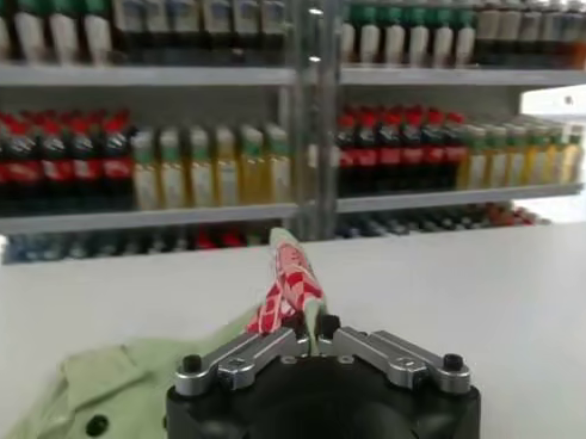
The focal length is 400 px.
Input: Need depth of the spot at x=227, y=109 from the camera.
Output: 1325 mm
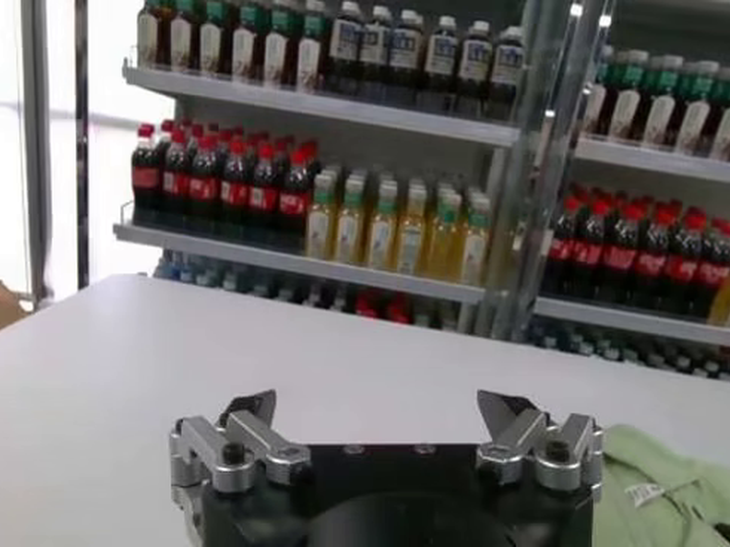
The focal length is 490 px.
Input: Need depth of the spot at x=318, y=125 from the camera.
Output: 1381 mm
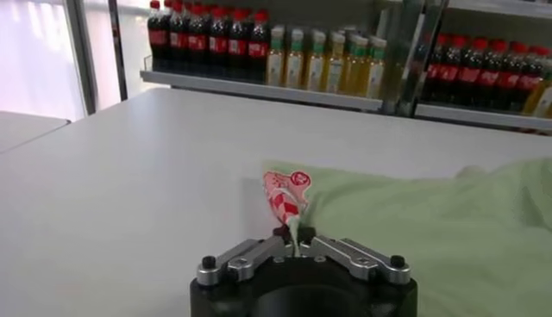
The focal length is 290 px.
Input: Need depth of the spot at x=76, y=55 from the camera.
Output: 1674 mm
